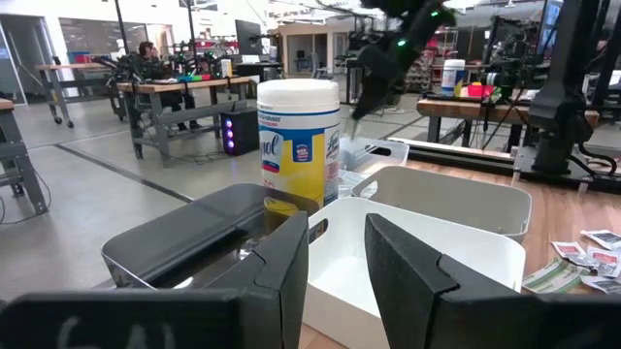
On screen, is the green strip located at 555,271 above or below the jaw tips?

In the picture, the green strip located at 555,271 is below the jaw tips.

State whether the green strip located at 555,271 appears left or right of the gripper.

Should be right.

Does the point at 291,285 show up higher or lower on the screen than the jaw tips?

The point at 291,285 is lower in the shot.

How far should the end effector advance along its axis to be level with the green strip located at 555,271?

21.2 cm or so.

